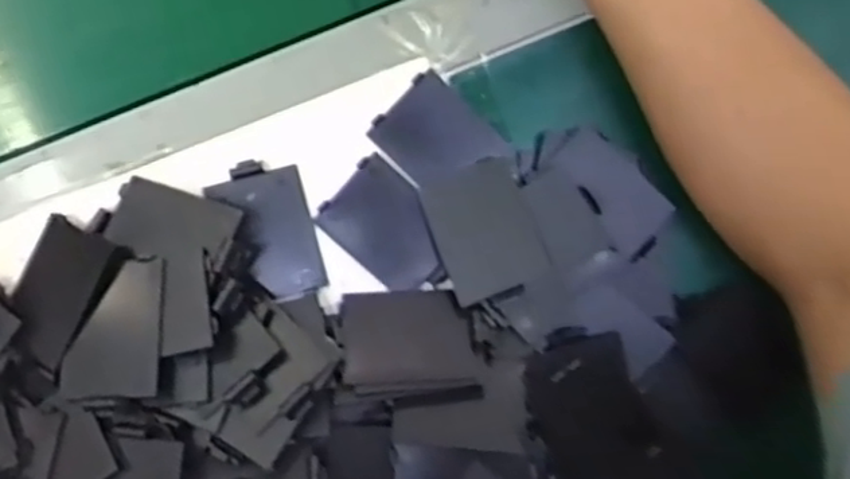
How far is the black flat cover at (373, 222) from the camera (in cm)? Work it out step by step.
Endpoints: (343, 186), (445, 277)
Actual size ~ 6.6 cm
Size in pixels = sqrt((445 - 343)**2 + (277 - 186)**2) = 137 px
Focal length ~ 850 px
Distance from the camera = focal length * actual size / size in pixels = 850 * 6.6 / 137 = 40.9 cm
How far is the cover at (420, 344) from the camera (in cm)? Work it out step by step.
Endpoints: (344, 367), (483, 367)
Actual size ~ 6.5 cm
Size in pixels = 483 - 344 = 139 px
Distance from the camera = focal length * actual size / size in pixels = 850 * 6.5 / 139 = 39.7 cm
